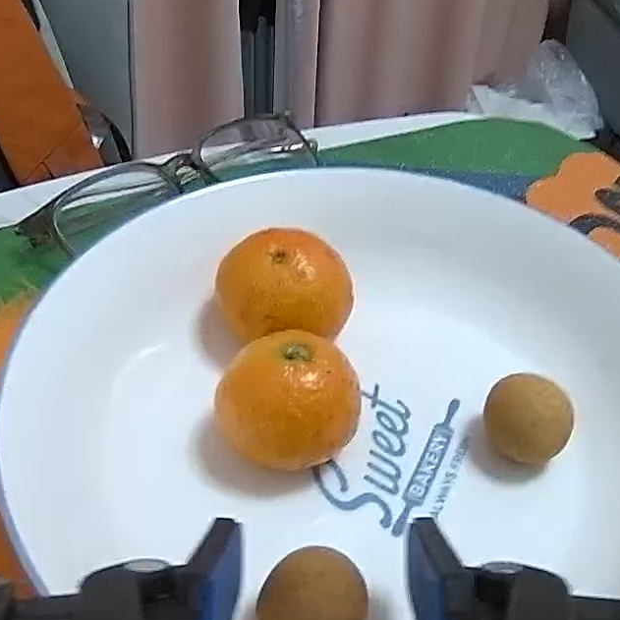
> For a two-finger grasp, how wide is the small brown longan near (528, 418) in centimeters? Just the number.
2.7
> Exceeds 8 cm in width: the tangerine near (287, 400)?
nope
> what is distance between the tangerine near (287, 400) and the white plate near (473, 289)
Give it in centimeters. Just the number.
9.6
